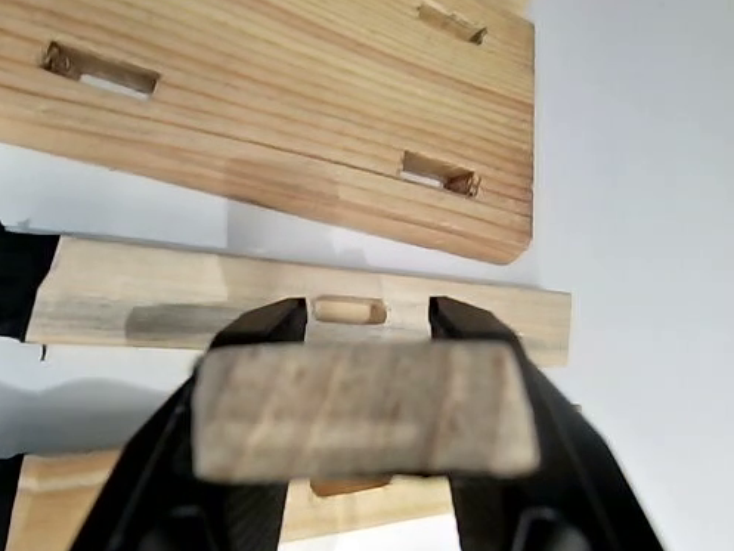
[request] What is the distance between the camera and the spot at pixel [418, 315]?
[reply] About 181 millimetres
[request] So is the spot at pixel [105, 157] further from the camera than 250 millimetres, would you say? Return a boolean.
[reply] False
[request] The spot at pixel [455, 197] is how far from the camera?
[reply] About 199 millimetres
[request] Relative to the spot at pixel [350, 427], how far back does the spot at pixel [93, 48] sit?
[reply] About 108 millimetres
[request] The spot at pixel [659, 288] — depth?
[reply] About 253 millimetres
[request] Depth to the spot at pixel [393, 510], please.
[reply] About 157 millimetres
[request] From the spot at pixel [659, 288], how far is the spot at pixel [455, 197]?
[reply] About 146 millimetres
